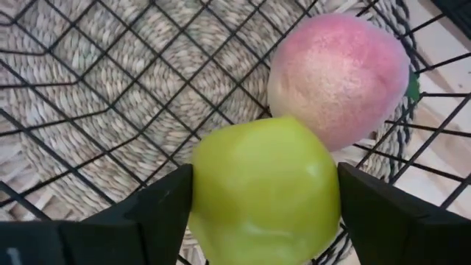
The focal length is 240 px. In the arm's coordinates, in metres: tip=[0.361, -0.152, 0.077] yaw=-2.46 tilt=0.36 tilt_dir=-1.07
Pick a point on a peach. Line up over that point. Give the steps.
Peach: at (339, 79)
Spot straight below the gripper: (260, 174)
Offset right in the picture: about 0.044 m
Offset up in the picture: about 0.047 m
Picture right, in the arm's axes = (cos(yaw), sin(yaw)) = (cos(-2.46), sin(-2.46)) = (-0.777, -0.630)
Picture up, in the arm's axes = (-sin(yaw), cos(yaw)) = (0.630, -0.777)
Move = offset right * picture right + offset up * picture up = 0.044 * (-0.777, -0.630) + 0.047 * (0.630, -0.777) = (-0.005, -0.064) m
New position = tip + move = (0.361, -0.152) + (-0.005, -0.064) = (0.356, -0.216) m
Length of the move = sqrt((-0.005)^2 + (-0.064)^2) = 0.064 m
Lined up already (within 0.02 m)? 0.064 >= 0.02, so no
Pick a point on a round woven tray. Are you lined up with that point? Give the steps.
Round woven tray: at (81, 99)
Spot straight below the gripper: (260, 174)
Offset right in the picture: about -0.120 m
Offset up in the picture: about 0.044 m
Picture right, in the arm's axes = (cos(yaw), sin(yaw)) = (cos(-2.46), sin(-2.46)) = (-0.777, -0.630)
Picture up, in the arm's axes = (-sin(yaw), cos(yaw)) = (0.630, -0.777)
Move = offset right * picture right + offset up * picture up = -0.120 * (-0.777, -0.630) + 0.044 * (0.630, -0.777) = (0.121, 0.041) m
New position = tip + move = (0.361, -0.152) + (0.121, 0.041) = (0.482, -0.111) m
Length of the move = sqrt(0.121^2 + 0.041^2) = 0.128 m
Lined up (within 0.02 m)? 0.128 >= 0.02, so no
